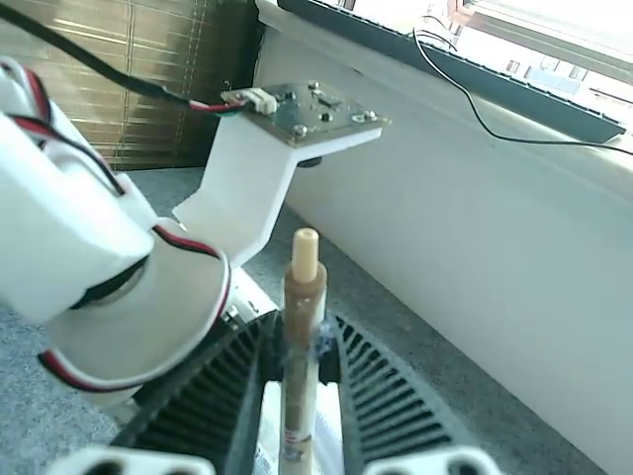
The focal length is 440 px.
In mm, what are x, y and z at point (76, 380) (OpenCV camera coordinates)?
(-56, 32, 101)

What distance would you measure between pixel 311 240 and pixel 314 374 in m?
0.037

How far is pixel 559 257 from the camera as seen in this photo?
43.2cm

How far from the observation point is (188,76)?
27.31 inches

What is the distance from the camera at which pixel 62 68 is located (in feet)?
1.934

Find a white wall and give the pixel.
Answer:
(475, 237)

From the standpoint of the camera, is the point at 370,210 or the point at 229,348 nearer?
the point at 229,348

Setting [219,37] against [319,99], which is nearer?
[319,99]

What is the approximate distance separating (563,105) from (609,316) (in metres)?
0.196

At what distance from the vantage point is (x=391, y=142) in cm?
55.2

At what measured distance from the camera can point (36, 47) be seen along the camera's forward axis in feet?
1.832

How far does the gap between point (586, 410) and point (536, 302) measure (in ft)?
0.370

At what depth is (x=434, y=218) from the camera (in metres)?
0.528

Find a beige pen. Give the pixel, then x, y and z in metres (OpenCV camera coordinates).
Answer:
(301, 298), at (-0.007, 0.015, 0.111)

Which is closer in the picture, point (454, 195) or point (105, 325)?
point (105, 325)

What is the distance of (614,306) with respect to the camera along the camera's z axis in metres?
0.405

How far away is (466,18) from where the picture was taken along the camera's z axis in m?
0.927

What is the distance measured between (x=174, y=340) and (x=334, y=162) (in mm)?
537

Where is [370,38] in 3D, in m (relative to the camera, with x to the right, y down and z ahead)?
(0.048, -0.226, 0.505)
